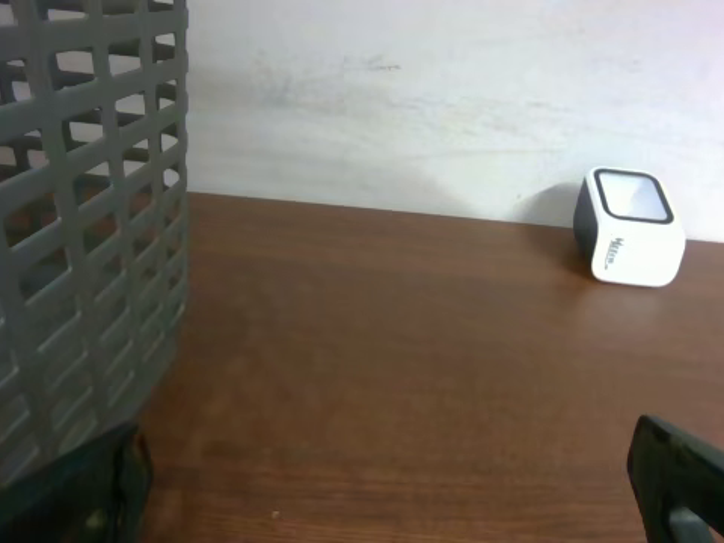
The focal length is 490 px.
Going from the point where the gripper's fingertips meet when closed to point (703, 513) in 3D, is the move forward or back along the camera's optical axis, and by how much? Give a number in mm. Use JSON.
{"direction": "back", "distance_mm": 26}

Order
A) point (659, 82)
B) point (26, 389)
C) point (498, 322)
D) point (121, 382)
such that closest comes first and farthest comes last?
point (26, 389) < point (121, 382) < point (498, 322) < point (659, 82)

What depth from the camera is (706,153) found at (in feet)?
1.819

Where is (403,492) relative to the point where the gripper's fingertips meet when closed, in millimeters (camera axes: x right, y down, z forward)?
(19, 93, 184)

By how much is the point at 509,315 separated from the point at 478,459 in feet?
0.558

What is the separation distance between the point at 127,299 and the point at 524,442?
254 millimetres

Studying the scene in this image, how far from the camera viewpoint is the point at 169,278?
32.6cm

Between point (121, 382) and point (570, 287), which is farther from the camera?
point (570, 287)

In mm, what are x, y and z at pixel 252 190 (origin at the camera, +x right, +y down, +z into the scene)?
(-140, -104, 643)

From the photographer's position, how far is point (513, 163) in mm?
587

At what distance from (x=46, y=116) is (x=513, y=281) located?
0.420 metres

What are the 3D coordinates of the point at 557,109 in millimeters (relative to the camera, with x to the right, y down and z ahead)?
(225, -187, 549)

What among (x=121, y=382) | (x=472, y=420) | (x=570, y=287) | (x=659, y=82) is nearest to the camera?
(x=121, y=382)

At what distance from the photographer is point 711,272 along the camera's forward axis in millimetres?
538

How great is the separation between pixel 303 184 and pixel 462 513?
455mm

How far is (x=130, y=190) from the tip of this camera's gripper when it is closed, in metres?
0.200

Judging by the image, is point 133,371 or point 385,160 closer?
point 133,371

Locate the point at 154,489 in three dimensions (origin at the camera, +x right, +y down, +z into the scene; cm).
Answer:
(-11.3, 12.0, 27.5)

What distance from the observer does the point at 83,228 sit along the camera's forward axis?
210 millimetres

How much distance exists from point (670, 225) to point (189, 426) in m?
0.477

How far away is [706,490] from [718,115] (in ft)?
2.050

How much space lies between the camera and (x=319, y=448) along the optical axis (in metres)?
0.304

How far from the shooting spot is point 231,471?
0.287 metres

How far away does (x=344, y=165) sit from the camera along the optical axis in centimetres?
61.1

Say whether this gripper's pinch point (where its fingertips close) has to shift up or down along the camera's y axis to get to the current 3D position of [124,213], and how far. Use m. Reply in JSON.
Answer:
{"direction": "up", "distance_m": 0.061}

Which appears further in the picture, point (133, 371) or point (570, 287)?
point (570, 287)

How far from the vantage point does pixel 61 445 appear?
0.233m
